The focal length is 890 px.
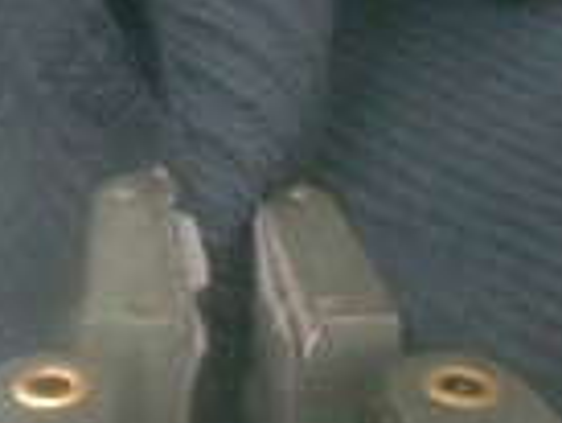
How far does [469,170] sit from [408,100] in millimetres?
15

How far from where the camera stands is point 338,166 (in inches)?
5.51

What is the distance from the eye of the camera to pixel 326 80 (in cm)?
14.6

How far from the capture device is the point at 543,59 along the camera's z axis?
6.08 inches

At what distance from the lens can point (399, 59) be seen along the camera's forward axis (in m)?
0.152

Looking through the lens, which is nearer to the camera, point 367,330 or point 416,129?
point 367,330

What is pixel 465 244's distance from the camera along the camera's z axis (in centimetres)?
13.7

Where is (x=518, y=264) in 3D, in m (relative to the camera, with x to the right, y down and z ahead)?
(0.034, 0.008, 0.139)

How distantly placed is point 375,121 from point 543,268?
3.3cm

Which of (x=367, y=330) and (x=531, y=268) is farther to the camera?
(x=531, y=268)

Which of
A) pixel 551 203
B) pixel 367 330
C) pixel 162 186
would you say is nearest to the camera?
pixel 367 330

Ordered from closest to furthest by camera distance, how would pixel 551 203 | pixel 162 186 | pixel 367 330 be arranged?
1. pixel 367 330
2. pixel 162 186
3. pixel 551 203

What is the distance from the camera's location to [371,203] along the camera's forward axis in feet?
0.449

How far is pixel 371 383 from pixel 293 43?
0.055 meters

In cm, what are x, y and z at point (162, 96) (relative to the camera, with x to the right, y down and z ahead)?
(-1.7, -1.6, 12.4)

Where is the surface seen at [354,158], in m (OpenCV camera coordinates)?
(0.011, -0.008, 0.142)

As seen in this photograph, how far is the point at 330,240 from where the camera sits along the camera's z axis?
3.82 inches

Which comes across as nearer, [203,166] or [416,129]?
[203,166]

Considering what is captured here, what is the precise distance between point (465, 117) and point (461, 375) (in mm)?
75

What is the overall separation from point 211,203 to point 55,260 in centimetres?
2.3

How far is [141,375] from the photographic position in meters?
0.079

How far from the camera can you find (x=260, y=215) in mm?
107
